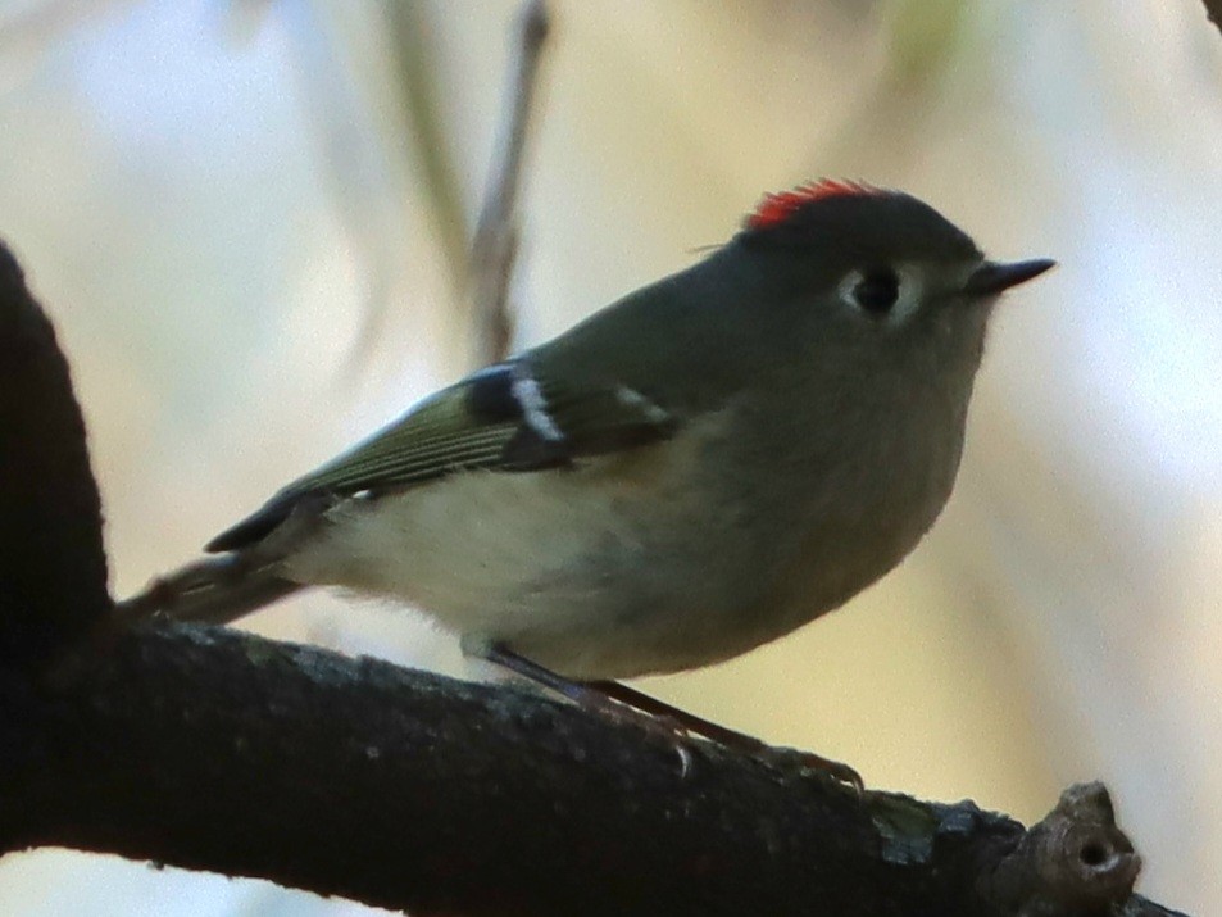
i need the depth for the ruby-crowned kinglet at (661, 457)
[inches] Its depth is about 8.7 in.
